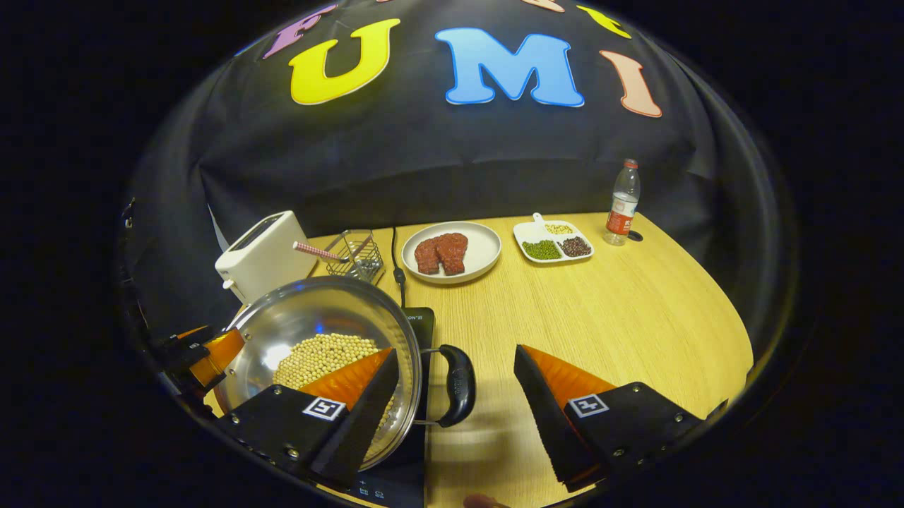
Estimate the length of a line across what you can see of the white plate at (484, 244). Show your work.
Real size ≈ 20.6 cm
Opposite edges: (401, 252), (499, 252)
Apparent size = 499 - 401 = 98 px
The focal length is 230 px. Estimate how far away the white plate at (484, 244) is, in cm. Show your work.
Distance = focal length × real size / apparent size = 230 × 20.6 / 98 = 48.3 cm
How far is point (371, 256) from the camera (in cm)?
45.2
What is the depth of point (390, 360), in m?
0.13
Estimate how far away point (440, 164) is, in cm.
51.0
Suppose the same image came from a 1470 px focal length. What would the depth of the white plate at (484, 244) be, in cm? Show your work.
Distance = focal length × real size / apparent size = 1470 × 20.6 / 98 = 309.0 cm
